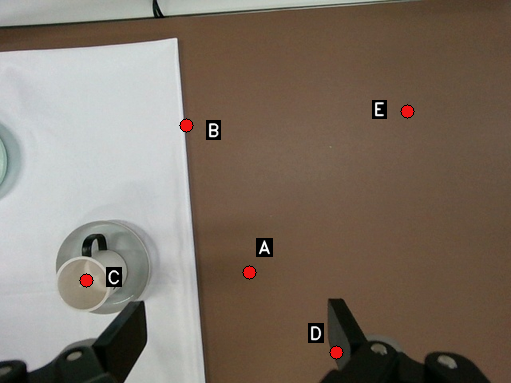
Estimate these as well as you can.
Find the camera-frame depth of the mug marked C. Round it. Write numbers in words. Sixty-one centimetres
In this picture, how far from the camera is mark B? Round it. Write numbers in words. Sixty centimetres
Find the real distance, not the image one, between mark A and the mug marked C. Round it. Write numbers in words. Thirty-two centimetres
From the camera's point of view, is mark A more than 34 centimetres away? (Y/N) Y
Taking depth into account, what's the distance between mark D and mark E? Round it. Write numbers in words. Fifty-eight centimetres
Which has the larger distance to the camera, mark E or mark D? Mark E
